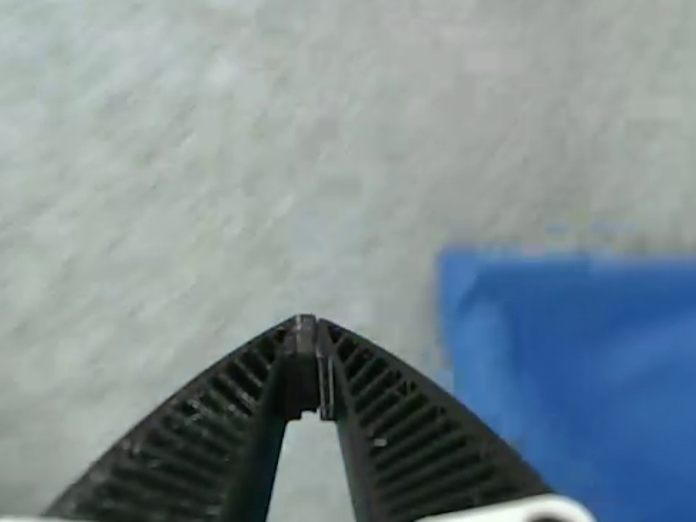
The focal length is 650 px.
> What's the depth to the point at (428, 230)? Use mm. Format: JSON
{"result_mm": 245}
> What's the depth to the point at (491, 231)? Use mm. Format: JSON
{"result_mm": 248}
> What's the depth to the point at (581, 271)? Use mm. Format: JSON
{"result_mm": 245}
